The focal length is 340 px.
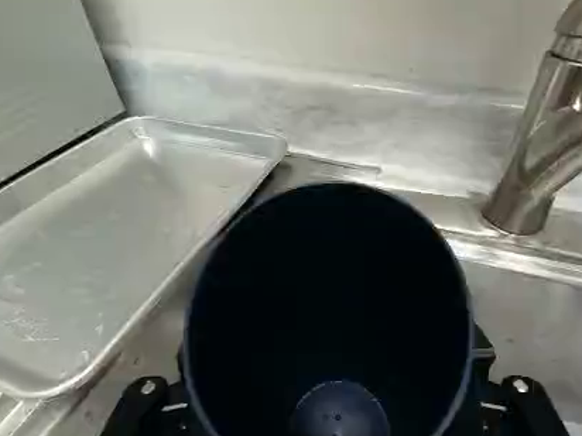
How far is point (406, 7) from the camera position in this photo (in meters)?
0.33

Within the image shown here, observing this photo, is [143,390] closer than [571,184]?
Yes

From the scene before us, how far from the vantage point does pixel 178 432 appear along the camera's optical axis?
0.382ft

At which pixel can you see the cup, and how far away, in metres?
[325, 330], 0.168 metres

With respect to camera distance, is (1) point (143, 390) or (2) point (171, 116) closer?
(1) point (143, 390)

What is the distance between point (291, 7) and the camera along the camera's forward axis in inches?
14.60

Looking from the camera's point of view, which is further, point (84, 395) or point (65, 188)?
point (65, 188)

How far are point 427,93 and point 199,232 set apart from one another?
27.2 centimetres

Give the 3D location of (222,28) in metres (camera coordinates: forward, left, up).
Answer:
(0.415, 0.078, 0.221)

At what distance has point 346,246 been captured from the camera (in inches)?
5.26

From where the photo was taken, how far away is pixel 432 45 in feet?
1.10

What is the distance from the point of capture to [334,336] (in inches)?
6.69

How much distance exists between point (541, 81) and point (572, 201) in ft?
0.62

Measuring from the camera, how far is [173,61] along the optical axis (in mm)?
449

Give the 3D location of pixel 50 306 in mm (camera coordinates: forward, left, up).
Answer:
(279, 183, -69)

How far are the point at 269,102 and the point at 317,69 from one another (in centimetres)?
7.0

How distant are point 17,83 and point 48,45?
0.05 meters

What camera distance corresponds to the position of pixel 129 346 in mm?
259
